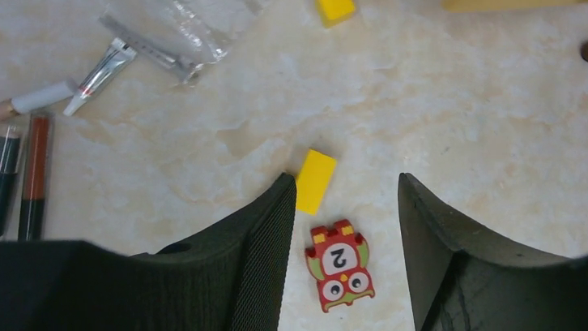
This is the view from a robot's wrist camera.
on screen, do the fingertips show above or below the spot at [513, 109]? below
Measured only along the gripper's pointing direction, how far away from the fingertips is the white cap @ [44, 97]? 110mm
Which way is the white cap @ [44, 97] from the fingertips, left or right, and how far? left 230mm
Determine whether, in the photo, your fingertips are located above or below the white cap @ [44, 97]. below
